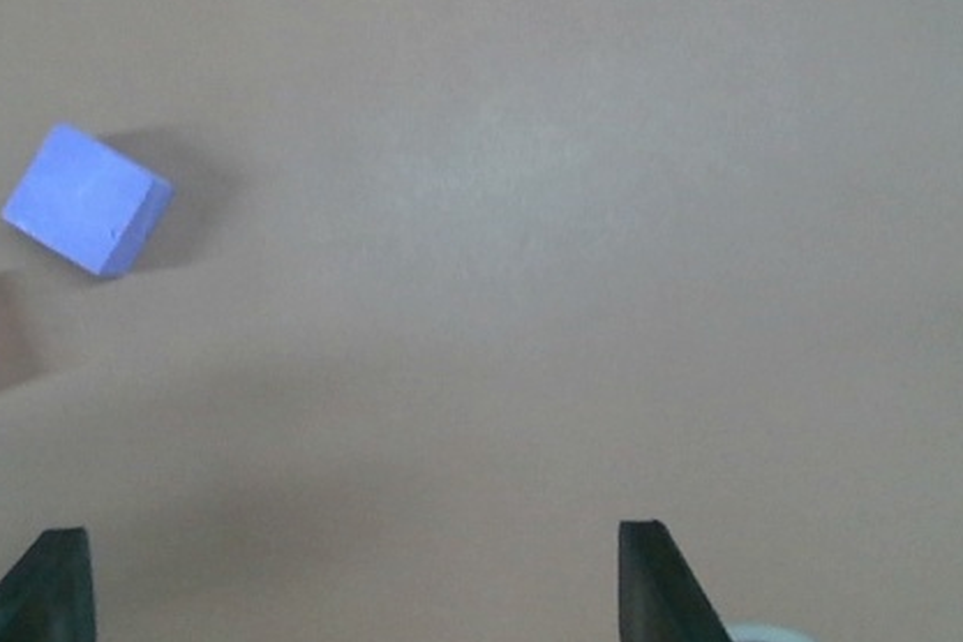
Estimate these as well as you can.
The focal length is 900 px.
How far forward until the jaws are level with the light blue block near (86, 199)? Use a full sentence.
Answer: The light blue block near (86, 199) lies ahead of the gripper tips, along the gripper axis, by 304 millimetres.
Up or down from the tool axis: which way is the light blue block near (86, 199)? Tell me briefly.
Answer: It's up in the gripper's frame.
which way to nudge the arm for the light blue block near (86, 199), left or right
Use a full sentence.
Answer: With respect to the fingers, the light blue block near (86, 199) is located on the left.
